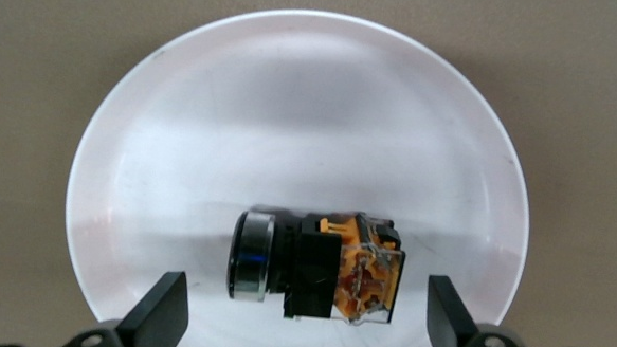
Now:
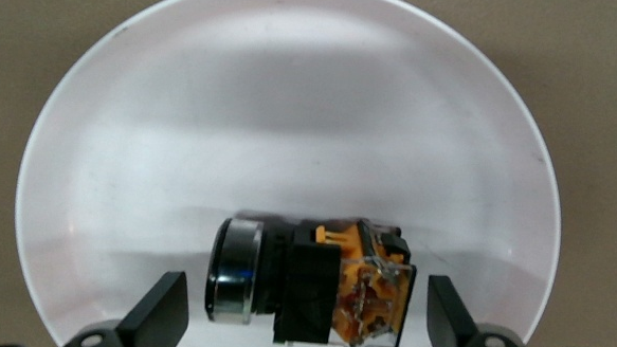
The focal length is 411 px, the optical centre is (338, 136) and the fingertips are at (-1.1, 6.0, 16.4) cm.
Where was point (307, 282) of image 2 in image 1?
[313, 265]
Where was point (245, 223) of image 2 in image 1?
[259, 216]
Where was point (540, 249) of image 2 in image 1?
[512, 239]
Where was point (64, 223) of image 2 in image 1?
[103, 216]
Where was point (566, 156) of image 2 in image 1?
[536, 158]
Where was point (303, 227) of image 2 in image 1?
[309, 220]
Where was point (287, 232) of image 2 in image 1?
[295, 223]
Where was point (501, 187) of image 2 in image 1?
[478, 185]
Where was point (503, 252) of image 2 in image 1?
[481, 241]
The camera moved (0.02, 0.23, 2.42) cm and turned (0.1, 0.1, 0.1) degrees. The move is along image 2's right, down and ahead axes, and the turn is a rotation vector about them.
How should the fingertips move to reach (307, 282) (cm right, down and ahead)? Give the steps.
In image 1: (313, 265)
Lens distortion: small
Corrected for the turn = (313, 265) rotated by (-0.1, -0.1, -0.1) degrees = (312, 266)
Parallax in y = 266 - 282 = -16 px
Pixels from centre = 266 - 136 = 130 px
Depth = (focal length × move down - pixels from centre × move ahead) / parallax = (411 × 0.23 - 130 × 2.42) / (-16) = (94.53 - 314.6) / (-16) = -220.07 / (-16) = 13.8 cm
Right of the camera = (x - centre x) × depth / focal length = (307 - 338) × 13.8 / 411 = -1.0 cm
Down from the camera = (y - centre y) × depth / focal length = (282 - 136) × 13.8 / 411 = 4.9 cm
Offset = (right, down, depth) - fingertips = (-1.0, 4.9, 13.8) - (-1.1, 6.0, 16.4) = (0.1, -1.1, -2.6) cm
Would closing now pinch that exact spot? maybe
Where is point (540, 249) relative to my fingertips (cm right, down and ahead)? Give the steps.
In image 1: (512, 239)
Lens distortion: small
Corrected for the turn = (512, 239) rotated by (-0.1, -0.1, -0.1) degrees = (511, 239)
Parallax in x = 511 - 540 = -29 px
Pixels from centre = 511 - 338 = 173 px
Depth = (focal length × move right - pixels from centre × move ahead) / parallax = (411 × 0.02 - 173 × 2.42) / (-29) = (8.22 - 418.66) / (-29) = -410.44 / (-29) = 14.2 cm
Right of the camera = (x - centre x) × depth / focal length = (540 - 338) × 14.2 / 411 = 7.0 cm
Down from the camera = (y - centre y) × depth / focal length = (249 - 136) × 14.2 / 411 = 3.9 cm
Offset = (right, down, depth) - fingertips = (7.0, 3.9, 14.2) - (-1.1, 6.0, 16.4) = (8.1, -2.1, -2.2) cm
Would closing now pinch that exact spot? no
